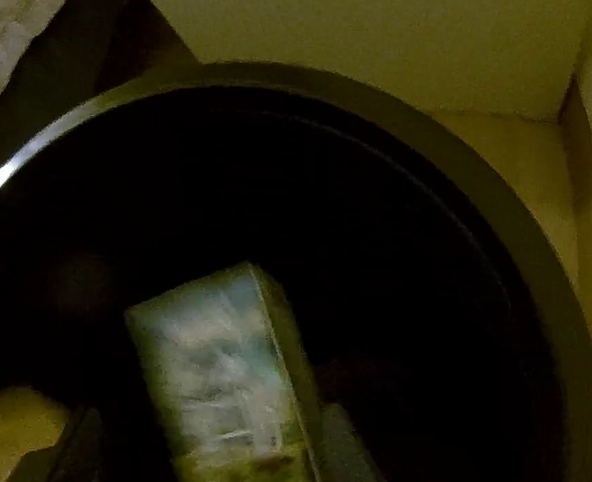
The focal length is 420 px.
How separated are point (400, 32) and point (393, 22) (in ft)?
0.06

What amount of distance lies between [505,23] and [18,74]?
67.0 cm

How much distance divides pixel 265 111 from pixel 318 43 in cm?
47.6

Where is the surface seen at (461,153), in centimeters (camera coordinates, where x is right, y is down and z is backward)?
(4.7, -2.5, -11.2)

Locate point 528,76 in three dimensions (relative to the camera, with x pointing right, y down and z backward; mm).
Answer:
(347, -247, -522)

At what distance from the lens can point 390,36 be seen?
1.691 feet

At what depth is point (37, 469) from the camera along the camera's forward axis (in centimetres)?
6.7

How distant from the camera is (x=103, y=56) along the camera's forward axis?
682 mm

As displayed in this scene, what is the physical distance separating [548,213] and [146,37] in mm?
839

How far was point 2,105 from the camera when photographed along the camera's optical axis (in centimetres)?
48.1

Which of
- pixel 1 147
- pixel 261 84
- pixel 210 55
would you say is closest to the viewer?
pixel 261 84

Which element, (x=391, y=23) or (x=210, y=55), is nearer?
(x=391, y=23)

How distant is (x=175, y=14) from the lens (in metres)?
0.50

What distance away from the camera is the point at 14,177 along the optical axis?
14.3 centimetres

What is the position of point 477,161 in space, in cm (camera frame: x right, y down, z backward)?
(5.1, -2.3, -11.0)

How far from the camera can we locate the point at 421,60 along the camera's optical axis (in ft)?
1.80

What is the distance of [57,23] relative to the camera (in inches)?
22.10

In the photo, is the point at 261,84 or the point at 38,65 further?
the point at 38,65

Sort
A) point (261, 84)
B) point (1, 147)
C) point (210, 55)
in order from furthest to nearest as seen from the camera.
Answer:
1. point (210, 55)
2. point (1, 147)
3. point (261, 84)

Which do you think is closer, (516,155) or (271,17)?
(271,17)

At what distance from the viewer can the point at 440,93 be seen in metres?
0.61

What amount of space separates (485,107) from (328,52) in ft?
0.86

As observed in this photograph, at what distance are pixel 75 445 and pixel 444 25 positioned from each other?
1.873 ft
